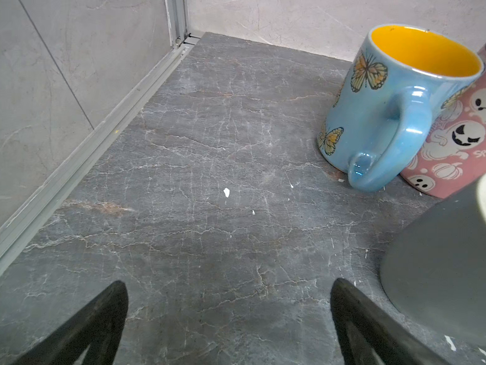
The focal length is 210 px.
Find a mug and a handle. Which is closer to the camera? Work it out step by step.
Mug: pixel (412, 70), depth ≈ 14.5 cm
Handle: pixel (371, 175), depth ≈ 16.7 cm
Depths: 14.5 < 16.7
Answer: mug
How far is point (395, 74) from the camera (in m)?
0.153
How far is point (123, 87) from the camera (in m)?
0.358
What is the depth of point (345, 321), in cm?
8.4
